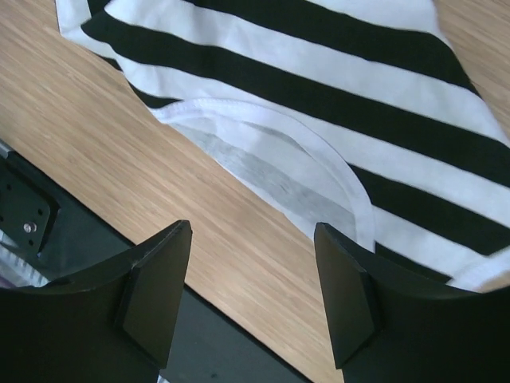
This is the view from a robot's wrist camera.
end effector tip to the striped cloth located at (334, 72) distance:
10.3 cm.
